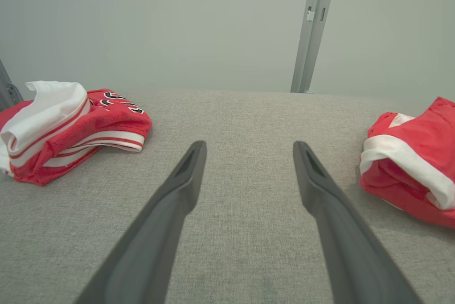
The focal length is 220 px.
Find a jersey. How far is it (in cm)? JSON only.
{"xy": [64, 126], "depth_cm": 20.7}
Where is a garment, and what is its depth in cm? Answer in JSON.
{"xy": [443, 170], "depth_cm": 17.3}
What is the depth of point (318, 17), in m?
0.597
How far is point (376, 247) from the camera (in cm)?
6.1
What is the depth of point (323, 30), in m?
0.617
